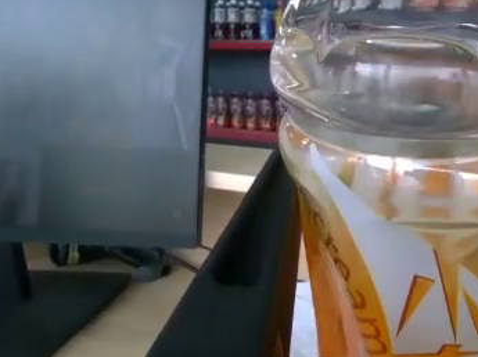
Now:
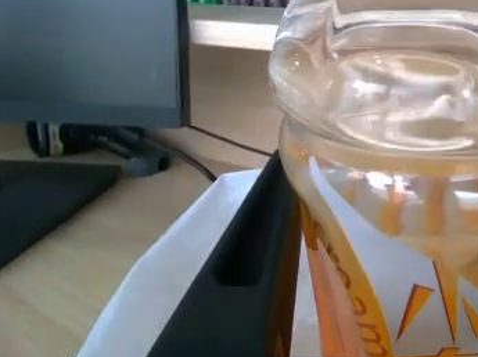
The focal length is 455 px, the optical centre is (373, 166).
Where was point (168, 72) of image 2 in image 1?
[187, 209]
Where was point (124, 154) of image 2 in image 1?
[133, 263]
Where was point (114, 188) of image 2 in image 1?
[125, 292]
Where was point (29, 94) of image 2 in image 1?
[80, 224]
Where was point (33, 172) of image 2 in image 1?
[59, 280]
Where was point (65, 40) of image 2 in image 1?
[113, 186]
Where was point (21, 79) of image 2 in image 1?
[75, 213]
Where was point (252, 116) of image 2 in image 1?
hidden
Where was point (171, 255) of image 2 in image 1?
hidden
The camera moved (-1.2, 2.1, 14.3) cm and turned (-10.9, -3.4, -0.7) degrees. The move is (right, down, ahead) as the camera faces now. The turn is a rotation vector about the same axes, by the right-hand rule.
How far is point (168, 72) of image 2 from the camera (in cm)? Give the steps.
Same point in image 1: (187, 209)
Lens distortion: small
Without the rotation = (187, 209) rotated by (10.9, 3.4, 0.7) degrees = (218, 120)
Parallax in x = 218 - 168 = 50 px
Pixels from centre = 218 - 373 = -155 px
Depth = (focal length · move right - pixels from centre · move ahead) / parallax = (455 · (-1.2) - (-155) · 14.3) / 50 = (-546 - (-2216.5)) / 50 = 1670.5 / 50 = 33.4 cm
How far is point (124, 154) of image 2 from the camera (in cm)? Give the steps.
Same point in image 1: (133, 263)
Lens distortion: small
Without the rotation = (133, 263) rotated by (10.9, 3.4, 0.7) degrees = (170, 171)
Parallax in x = 170 - 124 = 46 px
Pixels from centre = 170 - 373 = -203 px
Depth = (focal length · move right - pixels from centre · move ahead) / parallax = (455 · (-1.2) - (-203) · 14.3) / 46 = (-546 - (-2902.9)) / 46 = 2356.9 / 46 = 51.2 cm
